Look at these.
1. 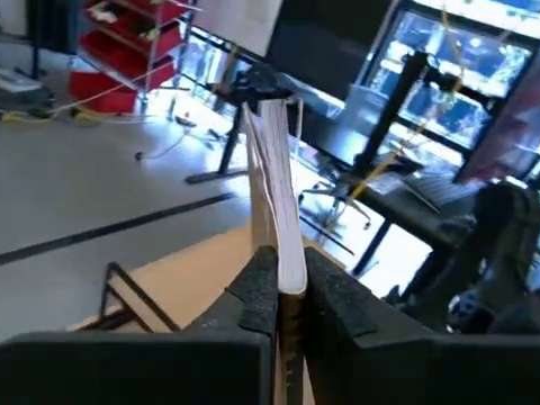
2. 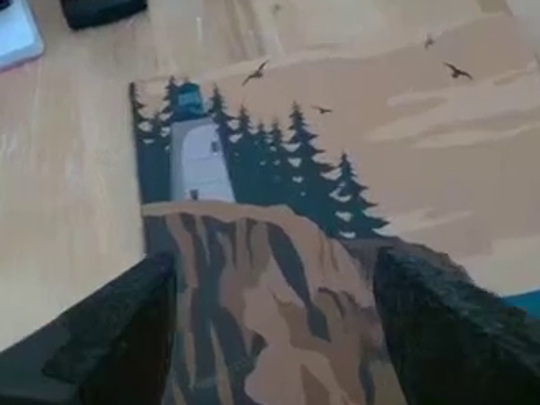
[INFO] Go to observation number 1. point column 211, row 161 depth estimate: 3.322 metres
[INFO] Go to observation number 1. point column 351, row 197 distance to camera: 1.146 metres
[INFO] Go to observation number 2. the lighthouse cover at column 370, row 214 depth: 0.191 metres
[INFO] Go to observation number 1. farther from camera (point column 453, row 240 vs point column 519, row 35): point column 519, row 35
